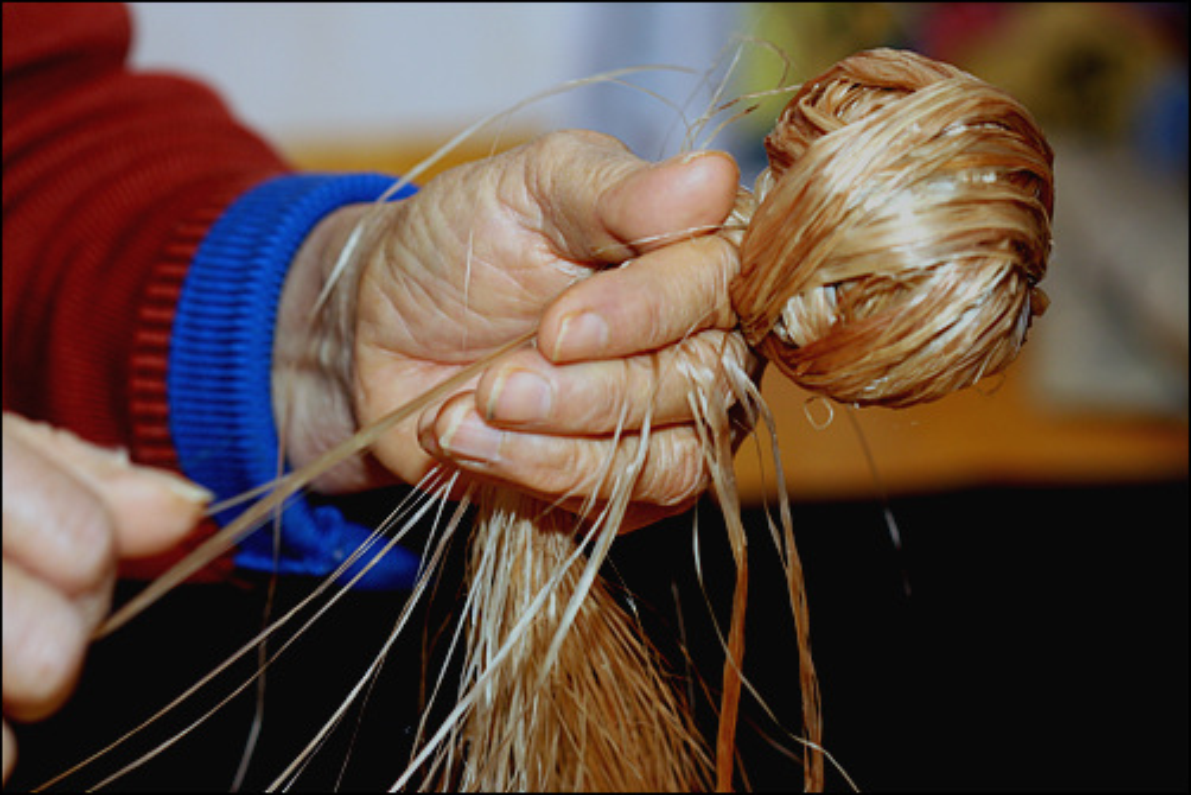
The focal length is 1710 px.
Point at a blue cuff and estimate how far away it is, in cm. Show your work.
Position in the image: (243, 369)
Edges: (247, 193), (281, 573)
Size in the image = √((281 − 247)² + (573 − 193)²) = 382 px
Actual size ≈ 9.7 cm
Depth = focal length × actual size ÷ size in the image = 1710 × 9.7 ÷ 382 = 43.4 cm
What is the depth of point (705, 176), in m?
0.322
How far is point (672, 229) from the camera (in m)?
0.328
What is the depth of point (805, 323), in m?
0.329
